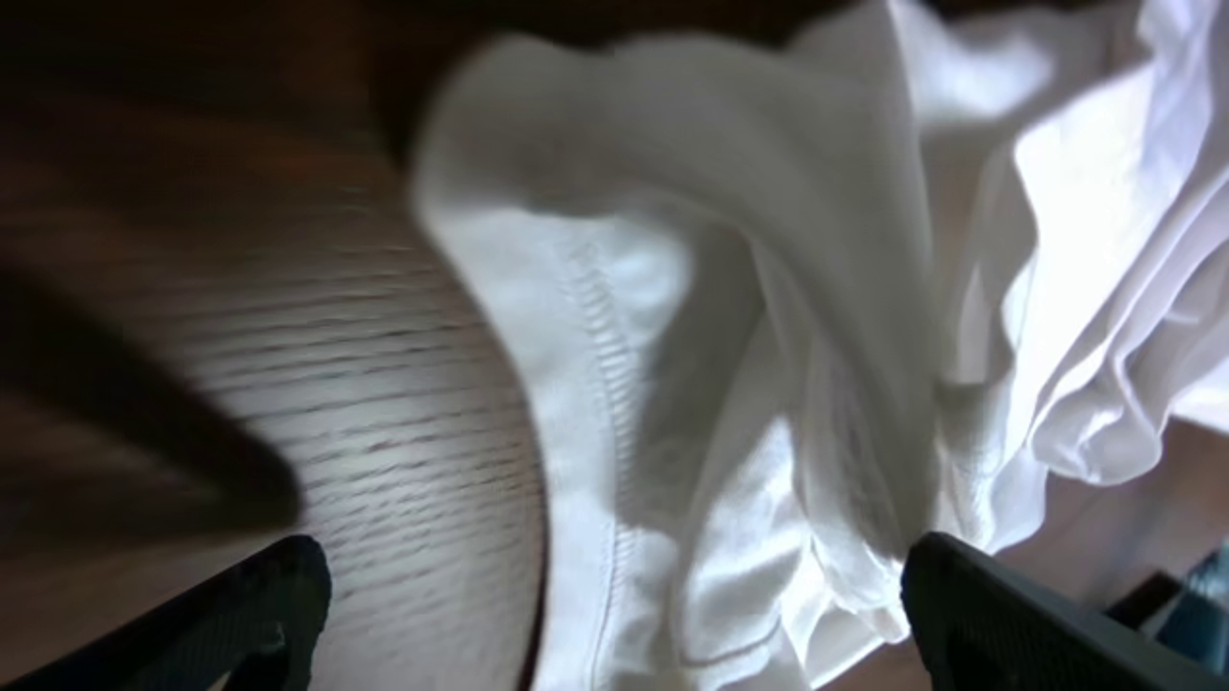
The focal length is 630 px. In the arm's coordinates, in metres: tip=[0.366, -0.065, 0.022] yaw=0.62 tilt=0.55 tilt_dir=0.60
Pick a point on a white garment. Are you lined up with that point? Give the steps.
White garment: at (838, 258)
Going straight down, the gripper lands at: (522, 450)
Gap right in the picture ~ 0.053 m
Gap up in the picture ~ 0.037 m
Picture right, in the arm's axes = (cos(yaw), sin(yaw)) = (cos(0.62), sin(0.62)) = (0.814, 0.581)
Picture up, in the arm's axes = (-sin(yaw), cos(yaw)) = (-0.581, 0.814)
Move = gap right * picture right + gap up * picture up = 0.053 * (0.814, 0.581) + 0.037 * (-0.581, 0.814) = (0.022, 0.061) m
Target = tip + move = (0.366, -0.065) + (0.022, 0.061) = (0.388, -0.004) m
Length of the move = sqrt(0.022**2 + 0.061**2) = 0.065 m
Lined up (within 0.02 m)? 0.065 >= 0.02, so no
